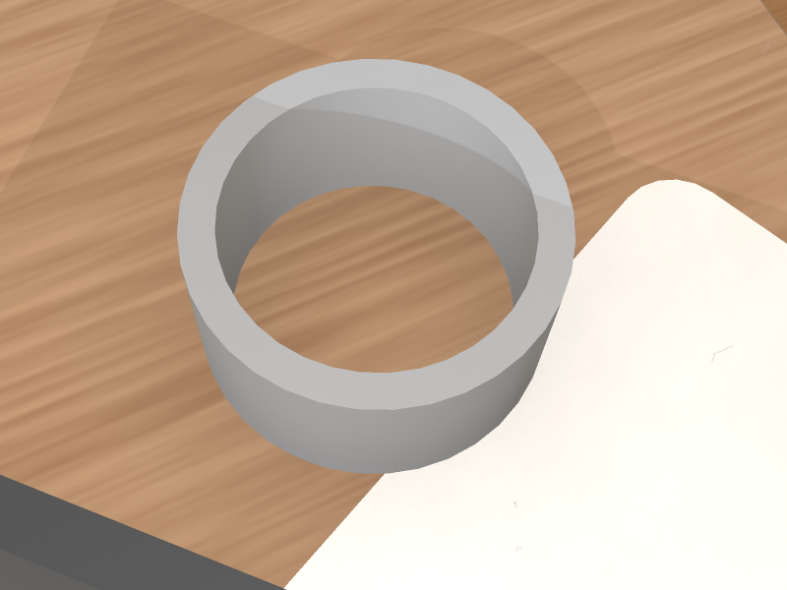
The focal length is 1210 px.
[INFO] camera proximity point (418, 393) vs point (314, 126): Point (418, 393)
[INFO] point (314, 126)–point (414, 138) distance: 0.027m
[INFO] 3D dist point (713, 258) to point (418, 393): 0.114m
